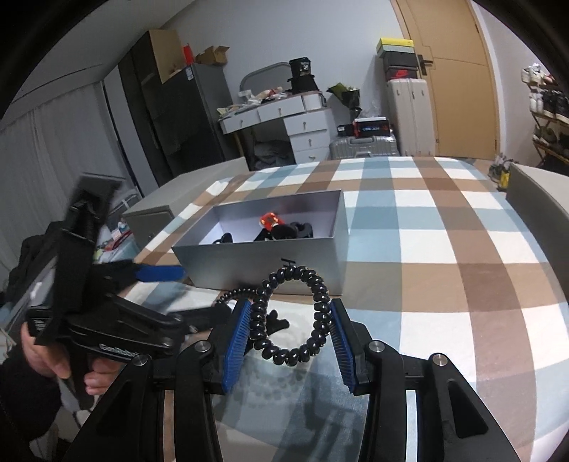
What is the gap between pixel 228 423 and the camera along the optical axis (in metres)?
0.116

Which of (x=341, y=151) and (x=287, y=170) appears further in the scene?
(x=341, y=151)

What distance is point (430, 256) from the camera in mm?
199

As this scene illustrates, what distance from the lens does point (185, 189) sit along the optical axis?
559 millimetres

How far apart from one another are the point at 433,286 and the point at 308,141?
1.709 meters

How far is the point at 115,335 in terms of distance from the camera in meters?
0.089

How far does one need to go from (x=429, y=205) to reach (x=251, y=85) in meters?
2.214

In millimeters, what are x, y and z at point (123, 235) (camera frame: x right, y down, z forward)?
(-827, -55, 848)

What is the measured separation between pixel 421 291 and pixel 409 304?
1.9cm

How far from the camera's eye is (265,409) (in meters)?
0.123

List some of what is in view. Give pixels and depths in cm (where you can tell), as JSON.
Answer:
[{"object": "table", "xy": [444, 248], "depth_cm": 20.0}, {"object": "black spiral hair tie", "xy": [290, 316]}, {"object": "grey box", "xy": [270, 263], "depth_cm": 19.2}, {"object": "grey cabinet", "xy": [153, 220], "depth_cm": 56.1}]

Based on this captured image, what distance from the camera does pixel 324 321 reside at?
0.347ft

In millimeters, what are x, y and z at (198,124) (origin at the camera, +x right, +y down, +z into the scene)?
(-889, -1178, 1743)

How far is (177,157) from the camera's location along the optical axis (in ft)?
6.951

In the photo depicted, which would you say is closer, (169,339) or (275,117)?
(169,339)

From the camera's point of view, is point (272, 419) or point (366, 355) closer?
point (366, 355)

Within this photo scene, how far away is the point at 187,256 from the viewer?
0.731 feet

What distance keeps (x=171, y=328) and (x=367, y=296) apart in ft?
0.521
